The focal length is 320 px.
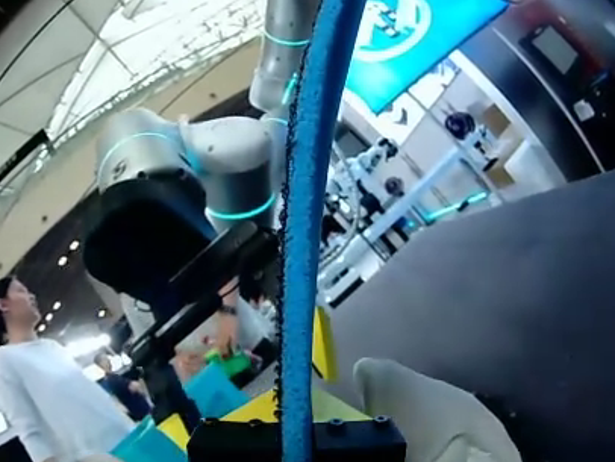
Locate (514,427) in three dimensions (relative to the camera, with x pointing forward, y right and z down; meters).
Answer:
(0.139, 0.130, 0.116)

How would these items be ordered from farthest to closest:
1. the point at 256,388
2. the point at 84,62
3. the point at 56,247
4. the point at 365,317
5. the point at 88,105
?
the point at 56,247 > the point at 88,105 > the point at 84,62 > the point at 256,388 > the point at 365,317

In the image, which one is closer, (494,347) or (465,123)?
(494,347)

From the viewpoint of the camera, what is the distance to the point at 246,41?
227.47 inches

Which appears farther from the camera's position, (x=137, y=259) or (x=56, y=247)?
(x=56, y=247)

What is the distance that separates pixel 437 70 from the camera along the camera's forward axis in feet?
9.503

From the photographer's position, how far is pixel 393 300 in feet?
1.928

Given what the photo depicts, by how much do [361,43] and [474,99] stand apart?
2132 millimetres

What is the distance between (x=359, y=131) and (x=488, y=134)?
322.1cm

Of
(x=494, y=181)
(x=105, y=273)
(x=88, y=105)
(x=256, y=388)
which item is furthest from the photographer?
(x=88, y=105)

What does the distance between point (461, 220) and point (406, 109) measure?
3.655m

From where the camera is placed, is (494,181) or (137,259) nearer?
(137,259)

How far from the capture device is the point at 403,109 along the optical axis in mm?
3886

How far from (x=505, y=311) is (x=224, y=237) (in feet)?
0.855

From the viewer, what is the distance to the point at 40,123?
439.1 cm

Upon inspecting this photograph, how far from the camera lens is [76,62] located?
406.4 cm

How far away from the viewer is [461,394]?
0.098 meters

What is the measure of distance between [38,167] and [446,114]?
7.109 metres

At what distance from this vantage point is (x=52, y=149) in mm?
4814

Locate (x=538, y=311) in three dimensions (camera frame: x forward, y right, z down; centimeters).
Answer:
(21.6, 19.9, 6.2)

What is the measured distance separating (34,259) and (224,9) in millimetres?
6547

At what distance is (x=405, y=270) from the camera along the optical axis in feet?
2.318

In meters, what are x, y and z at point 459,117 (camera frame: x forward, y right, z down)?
(2.898, 1.557, -1.200)
